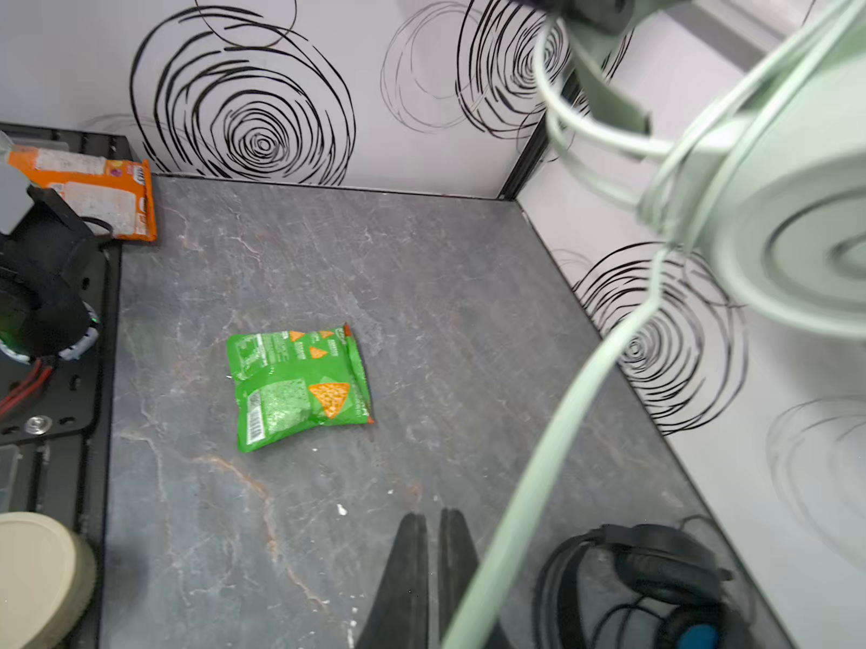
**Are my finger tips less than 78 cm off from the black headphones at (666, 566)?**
Yep.

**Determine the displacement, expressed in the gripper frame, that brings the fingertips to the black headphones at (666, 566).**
Right by 25.0 cm, down by 29.4 cm and forward by 16.7 cm.

